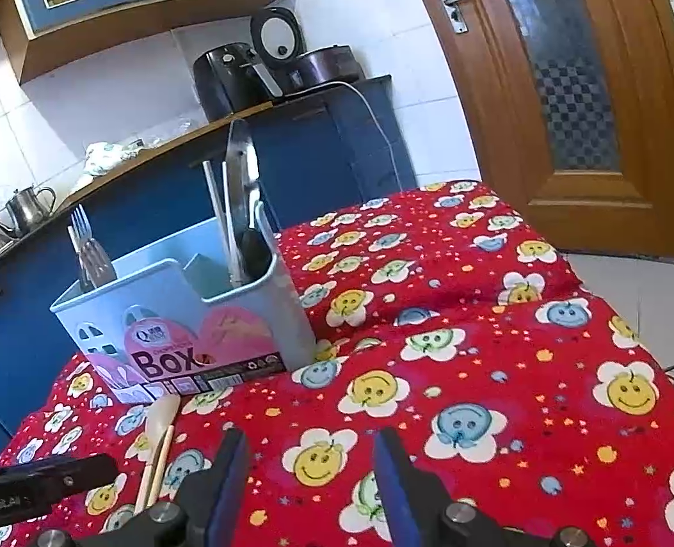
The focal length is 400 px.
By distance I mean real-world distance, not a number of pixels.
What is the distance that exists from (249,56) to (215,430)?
129.2 cm

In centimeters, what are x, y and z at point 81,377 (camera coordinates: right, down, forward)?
(-29.9, 11.1, 37.8)

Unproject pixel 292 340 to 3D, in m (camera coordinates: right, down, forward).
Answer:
(-0.031, 0.047, 0.269)

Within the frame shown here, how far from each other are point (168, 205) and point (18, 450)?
0.64 meters

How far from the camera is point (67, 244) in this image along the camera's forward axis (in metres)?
0.65

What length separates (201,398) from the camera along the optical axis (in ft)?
0.87

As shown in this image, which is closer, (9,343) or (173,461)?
(173,461)

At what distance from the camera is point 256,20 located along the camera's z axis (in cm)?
130.6

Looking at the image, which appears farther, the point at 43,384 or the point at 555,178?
the point at 555,178

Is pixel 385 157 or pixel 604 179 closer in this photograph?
pixel 604 179

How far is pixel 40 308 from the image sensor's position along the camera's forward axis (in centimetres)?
60.7

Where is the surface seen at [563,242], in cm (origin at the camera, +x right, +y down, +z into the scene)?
(84.6, -14.6, 129.7)

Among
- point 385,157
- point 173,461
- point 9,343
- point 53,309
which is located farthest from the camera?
point 385,157

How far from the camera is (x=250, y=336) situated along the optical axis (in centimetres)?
25.5

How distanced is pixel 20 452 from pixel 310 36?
68.56 inches

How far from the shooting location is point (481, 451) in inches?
5.99

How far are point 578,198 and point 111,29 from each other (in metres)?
1.68

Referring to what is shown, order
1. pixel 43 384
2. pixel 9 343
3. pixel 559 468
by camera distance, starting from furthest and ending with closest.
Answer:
1. pixel 43 384
2. pixel 9 343
3. pixel 559 468

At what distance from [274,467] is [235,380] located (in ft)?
0.33

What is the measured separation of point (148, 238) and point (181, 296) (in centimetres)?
64.1

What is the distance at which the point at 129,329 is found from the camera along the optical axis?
25.0cm

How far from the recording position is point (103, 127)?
3.672 ft

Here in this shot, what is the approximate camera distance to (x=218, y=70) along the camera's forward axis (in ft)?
3.70
